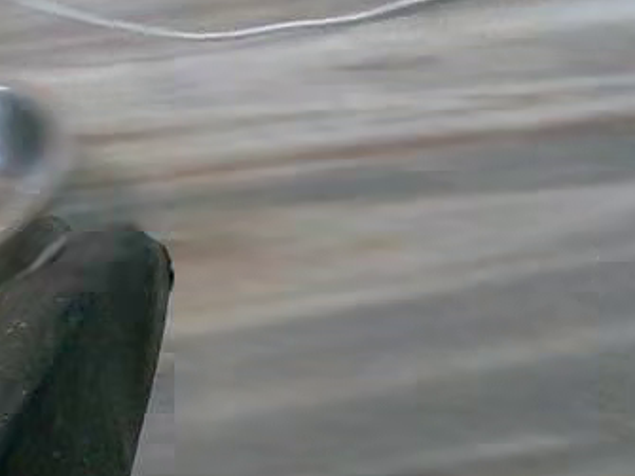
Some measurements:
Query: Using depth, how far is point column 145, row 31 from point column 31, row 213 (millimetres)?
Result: 190 millimetres
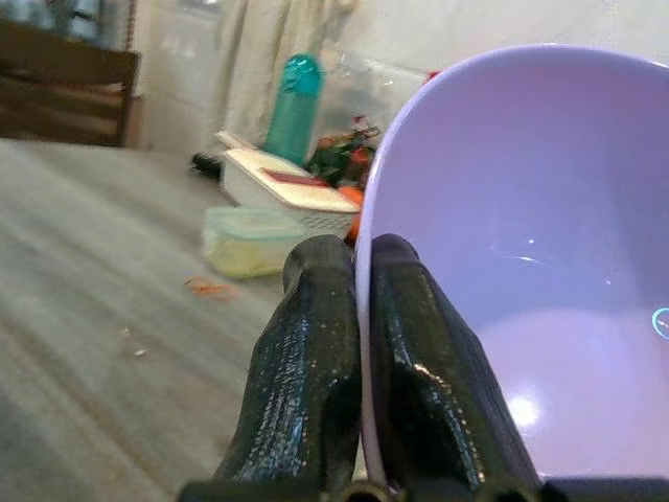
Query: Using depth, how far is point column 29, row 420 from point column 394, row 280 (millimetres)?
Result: 201 millimetres
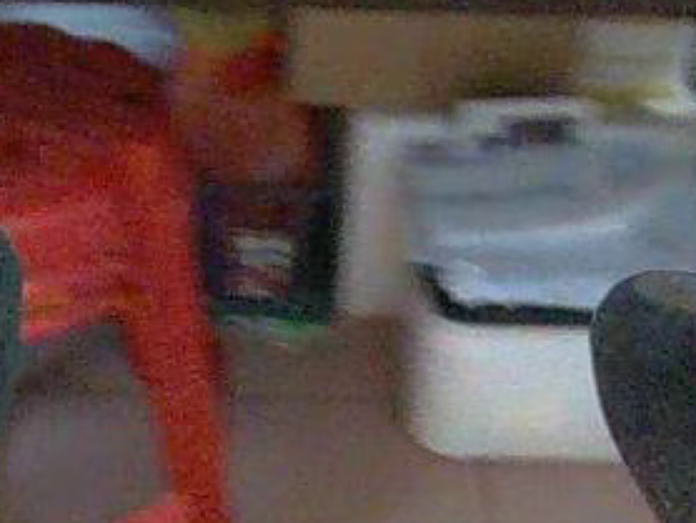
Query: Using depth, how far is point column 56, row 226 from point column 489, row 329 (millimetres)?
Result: 455 millimetres
